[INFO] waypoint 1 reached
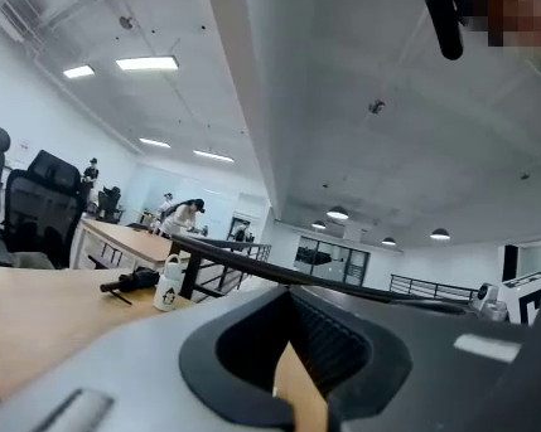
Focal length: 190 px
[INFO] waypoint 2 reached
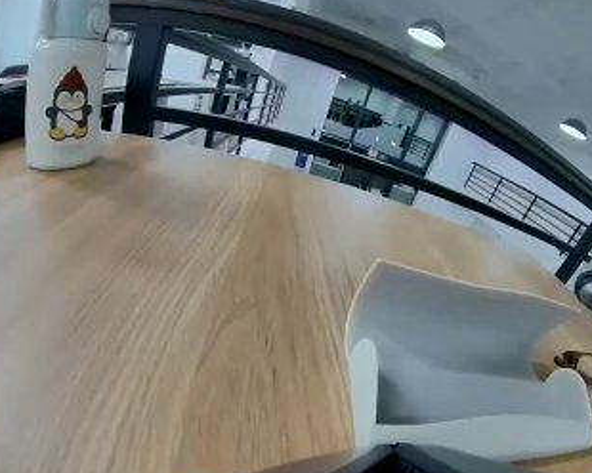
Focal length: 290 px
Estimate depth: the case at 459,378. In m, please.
around 0.14 m

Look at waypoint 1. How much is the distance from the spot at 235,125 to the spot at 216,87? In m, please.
around 1.21 m

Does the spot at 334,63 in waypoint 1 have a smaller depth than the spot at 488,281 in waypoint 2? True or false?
false

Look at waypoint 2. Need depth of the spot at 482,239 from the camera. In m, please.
around 0.47 m

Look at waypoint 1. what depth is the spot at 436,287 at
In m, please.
around 3.97 m

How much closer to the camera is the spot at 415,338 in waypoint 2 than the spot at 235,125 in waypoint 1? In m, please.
4.12 m

